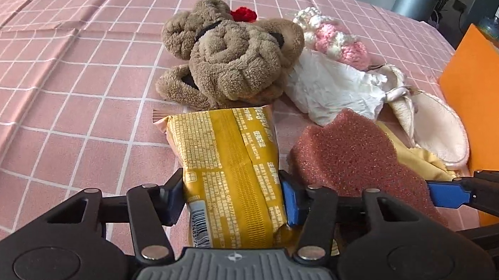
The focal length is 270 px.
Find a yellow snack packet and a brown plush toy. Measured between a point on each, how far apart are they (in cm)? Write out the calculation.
Yellow snack packet: pixel (226, 149), depth ≈ 13.1 cm
Brown plush toy: pixel (240, 64), depth ≈ 19.6 cm
Gap in the image plane ≈ 5.5 cm
Depth gap = 19.6 - 13.1 = 6.5 cm
Straight-line distance = √(gap in the image plane² + depth gap²) = √(5.5² + 6.5²) = 8.5 cm
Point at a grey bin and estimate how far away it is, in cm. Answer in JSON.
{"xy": [416, 0], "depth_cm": 115.7}
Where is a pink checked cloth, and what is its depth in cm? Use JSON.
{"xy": [55, 63], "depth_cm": 24.9}
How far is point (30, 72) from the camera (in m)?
0.234
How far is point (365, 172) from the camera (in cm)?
14.1
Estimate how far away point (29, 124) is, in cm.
19.2
